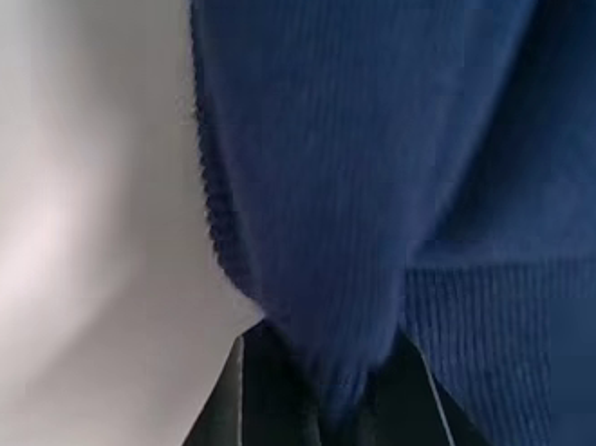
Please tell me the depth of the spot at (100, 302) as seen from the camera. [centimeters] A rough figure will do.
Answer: Approximately 10 cm
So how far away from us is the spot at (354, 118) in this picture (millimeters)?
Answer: Approximately 74 mm
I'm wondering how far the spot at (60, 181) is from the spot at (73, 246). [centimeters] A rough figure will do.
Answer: Approximately 1 cm
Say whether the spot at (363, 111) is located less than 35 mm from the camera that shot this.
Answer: No
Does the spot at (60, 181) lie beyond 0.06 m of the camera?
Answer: Yes
